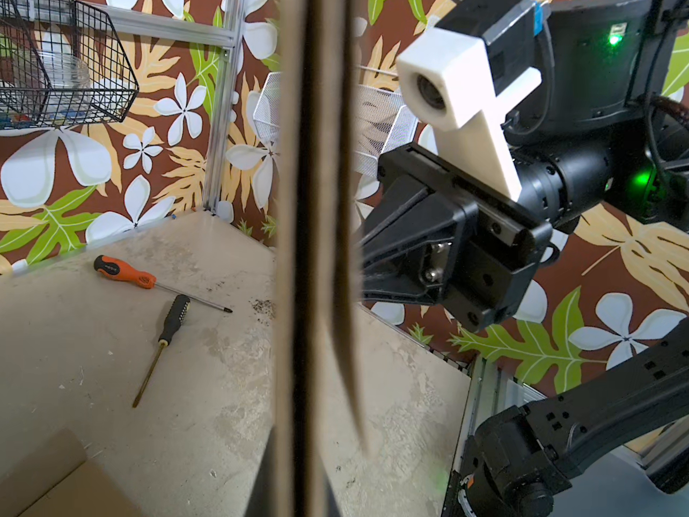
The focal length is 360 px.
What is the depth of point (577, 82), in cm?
19.4
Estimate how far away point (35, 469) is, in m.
0.388
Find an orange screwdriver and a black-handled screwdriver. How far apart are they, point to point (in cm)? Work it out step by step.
Orange screwdriver: pixel (110, 266), depth ≈ 63.7 cm
Black-handled screwdriver: pixel (174, 320), depth ≈ 58.1 cm
Offset in the image plane ≈ 15.3 cm
Depth offset = 63.7 − 58.1 = 5.6 cm
Distance = √(offset in the image plane² + depth offset²) = √(15.3² + 5.6²) = 16.3 cm
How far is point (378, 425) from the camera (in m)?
0.542
